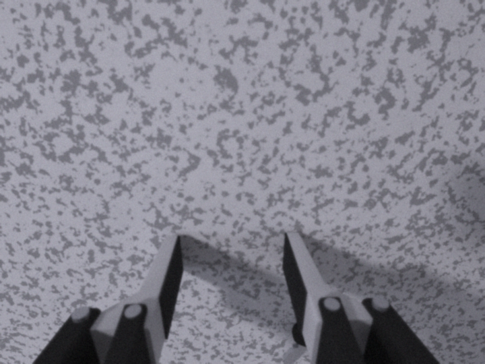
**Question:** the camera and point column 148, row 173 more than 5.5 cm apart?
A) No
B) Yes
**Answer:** B

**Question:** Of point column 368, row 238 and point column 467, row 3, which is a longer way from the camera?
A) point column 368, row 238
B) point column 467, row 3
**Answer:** A

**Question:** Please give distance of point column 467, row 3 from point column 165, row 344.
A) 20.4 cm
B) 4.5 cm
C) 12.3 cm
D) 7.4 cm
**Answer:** A

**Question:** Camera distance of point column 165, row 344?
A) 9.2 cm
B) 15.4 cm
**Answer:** B

